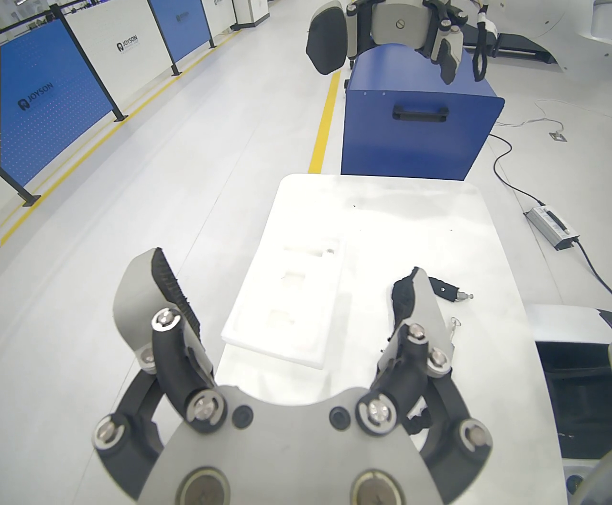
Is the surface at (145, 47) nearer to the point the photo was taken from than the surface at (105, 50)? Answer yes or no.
No
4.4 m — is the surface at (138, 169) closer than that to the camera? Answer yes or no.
Yes
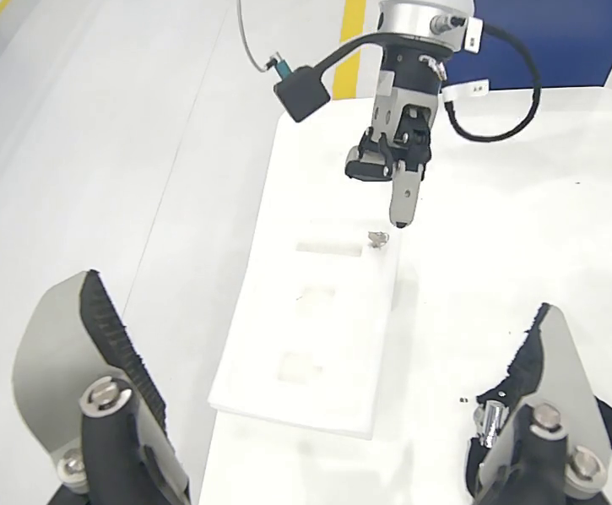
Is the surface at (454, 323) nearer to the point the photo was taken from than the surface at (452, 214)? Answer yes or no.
Yes
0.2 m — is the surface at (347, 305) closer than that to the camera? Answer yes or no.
No
